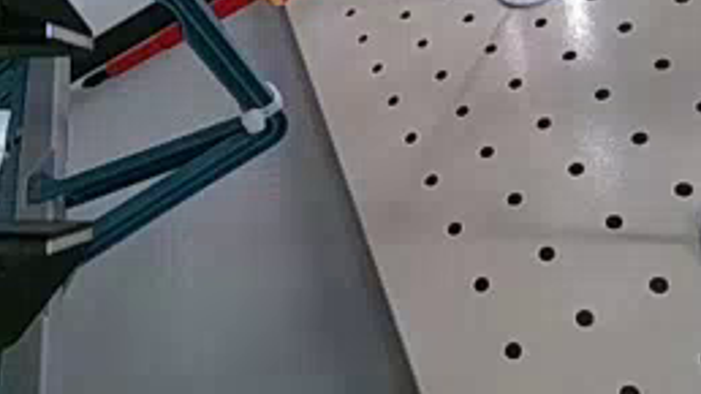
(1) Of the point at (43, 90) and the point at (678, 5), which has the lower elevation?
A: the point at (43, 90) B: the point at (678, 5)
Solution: B
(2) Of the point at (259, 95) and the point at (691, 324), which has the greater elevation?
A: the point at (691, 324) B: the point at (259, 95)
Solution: B
